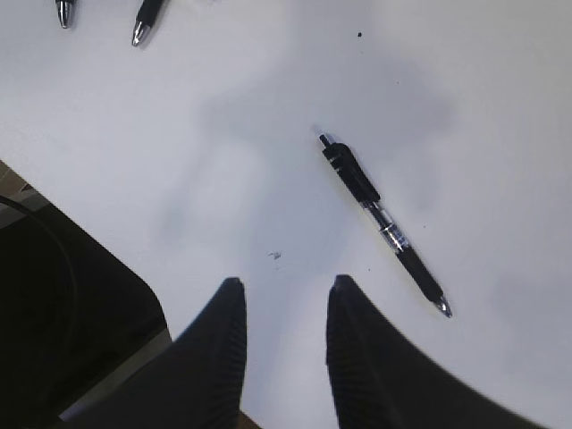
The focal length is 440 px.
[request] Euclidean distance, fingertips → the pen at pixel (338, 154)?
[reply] 18.0 cm.
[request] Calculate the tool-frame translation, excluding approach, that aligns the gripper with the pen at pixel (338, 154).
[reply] 4.0 cm to the right, 2.0 cm down.
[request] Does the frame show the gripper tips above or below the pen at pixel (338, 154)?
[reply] Below.
